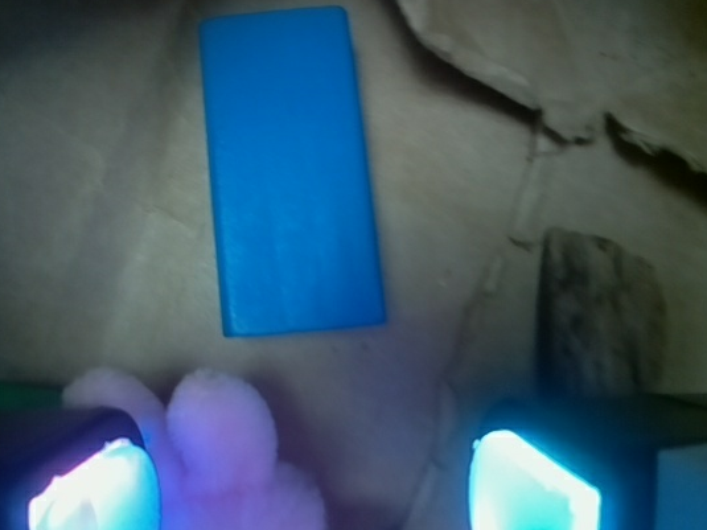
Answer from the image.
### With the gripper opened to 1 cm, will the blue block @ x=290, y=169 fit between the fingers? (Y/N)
N

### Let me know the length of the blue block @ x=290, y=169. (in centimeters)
6.1 cm

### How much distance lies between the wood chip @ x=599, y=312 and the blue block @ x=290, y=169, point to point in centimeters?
6.2 cm

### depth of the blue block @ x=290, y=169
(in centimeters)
7.9 cm

